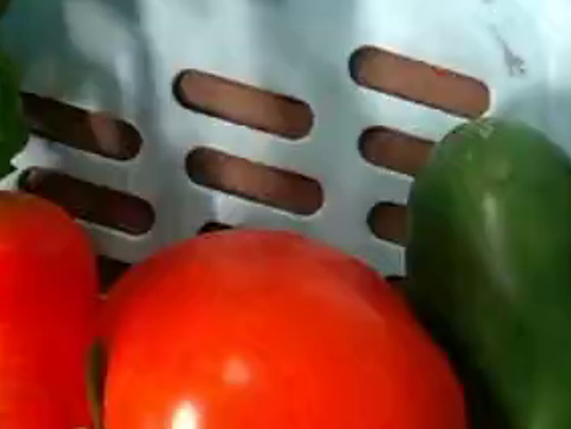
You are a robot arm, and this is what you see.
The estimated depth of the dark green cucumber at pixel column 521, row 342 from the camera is 15 cm.
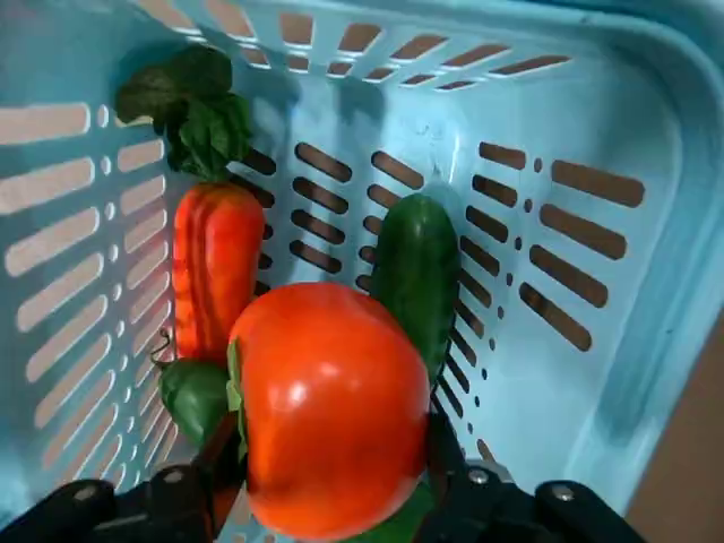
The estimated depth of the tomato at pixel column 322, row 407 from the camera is 12 cm.
